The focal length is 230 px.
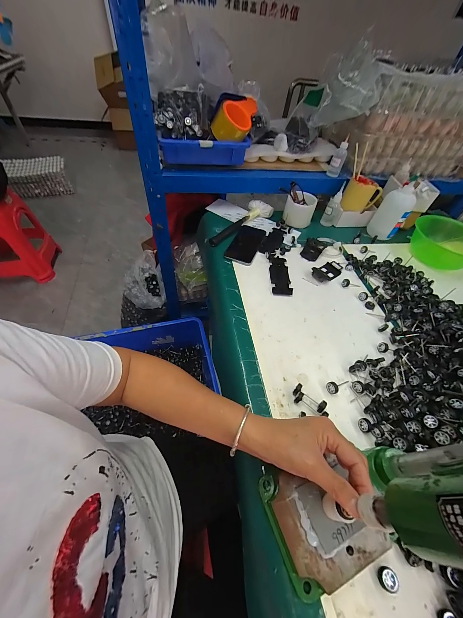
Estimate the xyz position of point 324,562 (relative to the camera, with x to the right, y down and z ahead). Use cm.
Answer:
(10.1, 27.5, 25.2)

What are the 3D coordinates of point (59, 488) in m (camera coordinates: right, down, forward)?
(-0.138, 0.144, 0.185)

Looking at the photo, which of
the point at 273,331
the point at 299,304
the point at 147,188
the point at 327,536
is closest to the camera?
the point at 327,536

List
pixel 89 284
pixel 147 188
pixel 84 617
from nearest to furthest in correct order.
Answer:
pixel 84 617 → pixel 147 188 → pixel 89 284

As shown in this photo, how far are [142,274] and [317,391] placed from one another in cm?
112.9

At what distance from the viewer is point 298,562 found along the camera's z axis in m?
0.25

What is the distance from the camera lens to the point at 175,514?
401 mm

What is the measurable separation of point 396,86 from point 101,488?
1.00 meters

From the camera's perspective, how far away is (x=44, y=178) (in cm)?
208.6

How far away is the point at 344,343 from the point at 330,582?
33.6 cm

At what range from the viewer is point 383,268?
1.985 feet

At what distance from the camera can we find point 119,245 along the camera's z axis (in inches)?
74.29

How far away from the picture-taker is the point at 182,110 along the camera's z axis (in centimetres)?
60.1

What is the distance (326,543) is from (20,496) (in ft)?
0.98

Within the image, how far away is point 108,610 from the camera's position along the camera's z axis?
8.06 inches

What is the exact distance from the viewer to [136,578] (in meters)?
0.25

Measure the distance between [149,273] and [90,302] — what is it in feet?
1.64

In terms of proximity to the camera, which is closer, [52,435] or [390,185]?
[52,435]

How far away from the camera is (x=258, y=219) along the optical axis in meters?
0.73

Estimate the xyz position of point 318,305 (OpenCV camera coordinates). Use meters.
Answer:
(0.199, -0.008, 0.528)

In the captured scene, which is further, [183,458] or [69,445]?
[183,458]

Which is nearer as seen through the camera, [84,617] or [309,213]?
[84,617]

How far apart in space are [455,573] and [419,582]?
0.04 meters
